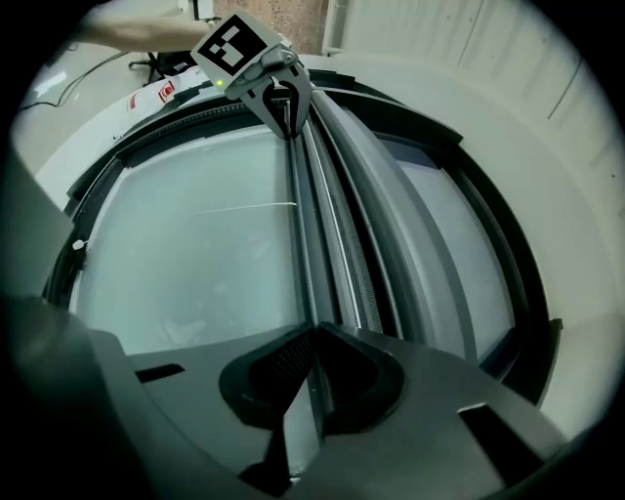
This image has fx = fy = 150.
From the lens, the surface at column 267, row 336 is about 15.5 cm away.
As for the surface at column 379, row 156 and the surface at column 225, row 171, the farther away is the surface at column 225, row 171.
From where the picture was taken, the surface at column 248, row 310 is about 16.6 cm away.
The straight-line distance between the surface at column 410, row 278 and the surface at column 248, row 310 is 17.5 cm.
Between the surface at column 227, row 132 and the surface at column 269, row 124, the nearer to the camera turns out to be the surface at column 269, row 124.
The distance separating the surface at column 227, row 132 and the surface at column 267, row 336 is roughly 54.1 cm.
